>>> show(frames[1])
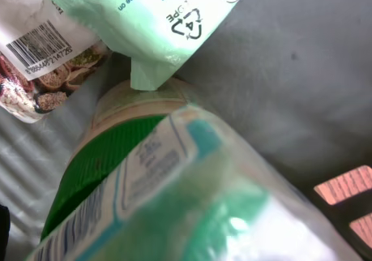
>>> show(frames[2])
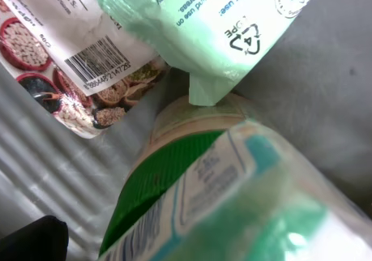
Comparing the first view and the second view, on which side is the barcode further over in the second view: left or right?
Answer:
Right
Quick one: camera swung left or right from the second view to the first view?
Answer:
Right
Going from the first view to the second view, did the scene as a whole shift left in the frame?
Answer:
No
